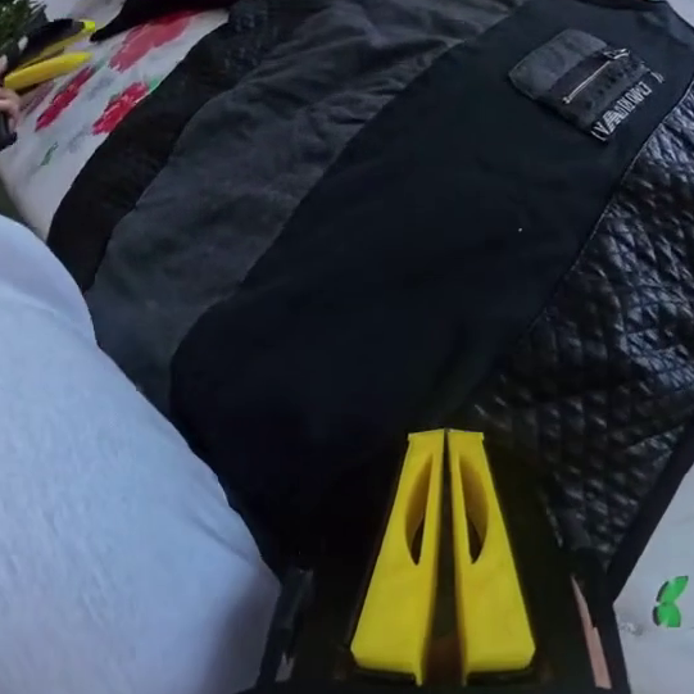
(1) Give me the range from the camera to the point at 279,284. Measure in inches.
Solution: Approximately 8.0 inches.
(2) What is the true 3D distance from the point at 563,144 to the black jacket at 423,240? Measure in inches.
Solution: Approximately 4.5 inches.
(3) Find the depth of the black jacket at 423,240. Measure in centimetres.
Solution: Approximately 18.9 centimetres.
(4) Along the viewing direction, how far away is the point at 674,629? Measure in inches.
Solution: Approximately 4.3 inches.
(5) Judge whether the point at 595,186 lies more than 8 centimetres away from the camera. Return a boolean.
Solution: True
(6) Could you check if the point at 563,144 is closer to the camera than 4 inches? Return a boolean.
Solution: False
